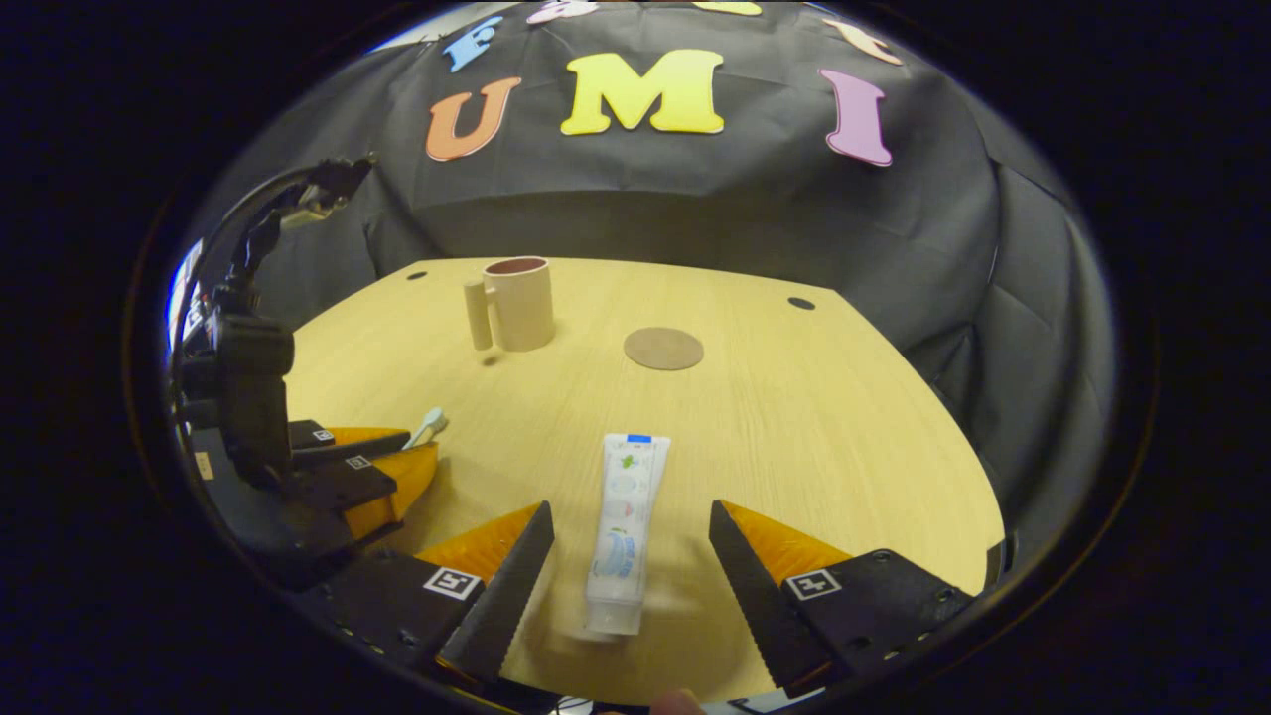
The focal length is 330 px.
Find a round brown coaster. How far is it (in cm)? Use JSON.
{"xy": [663, 349], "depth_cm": 36.9}
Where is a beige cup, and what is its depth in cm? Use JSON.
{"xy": [517, 303], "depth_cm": 32.2}
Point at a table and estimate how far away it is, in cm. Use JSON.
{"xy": [845, 427], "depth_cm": 25.9}
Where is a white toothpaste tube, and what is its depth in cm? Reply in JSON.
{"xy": [627, 516], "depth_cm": 18.2}
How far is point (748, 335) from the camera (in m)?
0.402
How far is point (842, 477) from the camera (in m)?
0.213
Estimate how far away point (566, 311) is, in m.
0.452
